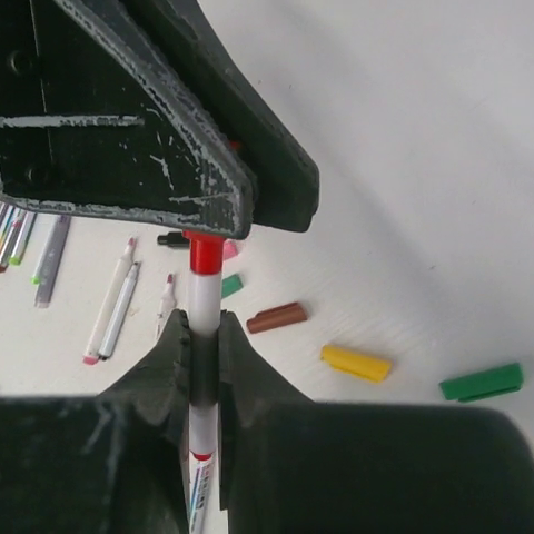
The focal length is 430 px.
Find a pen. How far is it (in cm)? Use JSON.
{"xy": [131, 280], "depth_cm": 35.9}
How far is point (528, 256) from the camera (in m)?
0.245
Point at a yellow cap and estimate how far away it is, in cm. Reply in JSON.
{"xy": [368, 367], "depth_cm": 26.3}
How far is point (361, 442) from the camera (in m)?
0.033
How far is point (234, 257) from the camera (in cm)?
32.6
